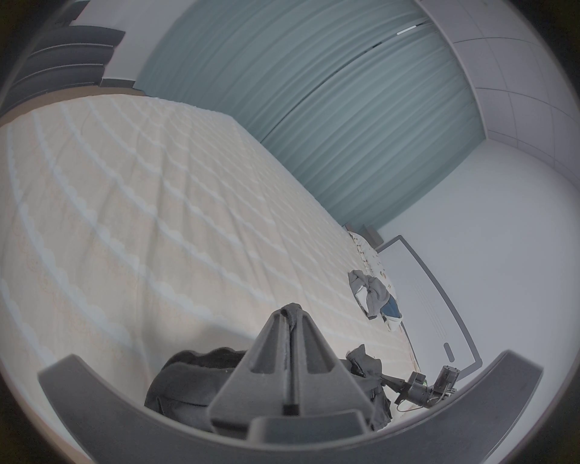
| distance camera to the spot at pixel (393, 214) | 178.8 cm |
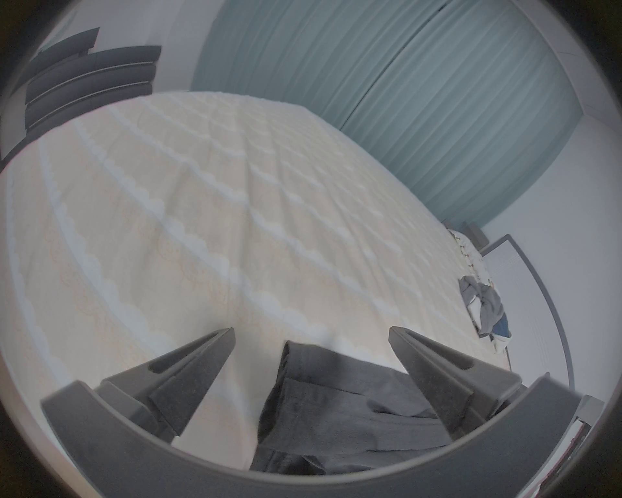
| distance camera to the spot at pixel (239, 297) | 12.8 cm |
